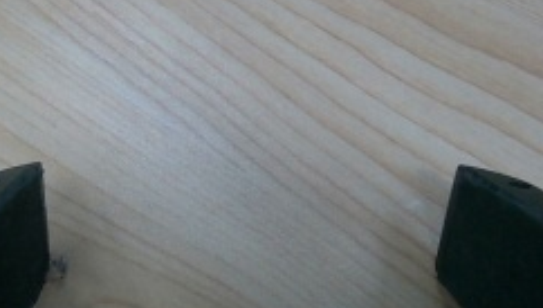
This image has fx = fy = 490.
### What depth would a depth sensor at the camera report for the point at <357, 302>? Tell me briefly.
Around 101 millimeters.

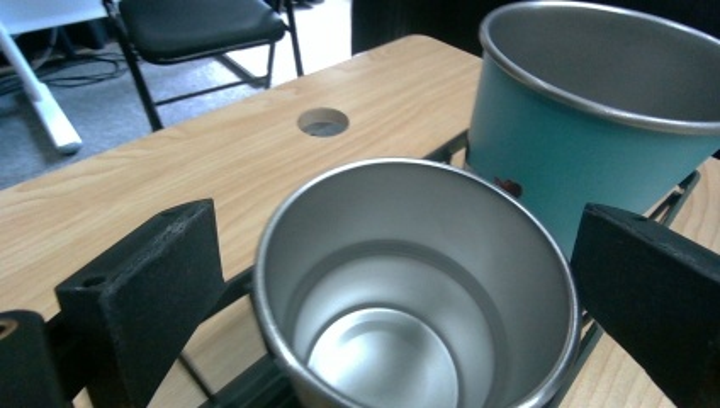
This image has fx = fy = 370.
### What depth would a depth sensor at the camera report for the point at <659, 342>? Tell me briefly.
Around 69 millimeters.

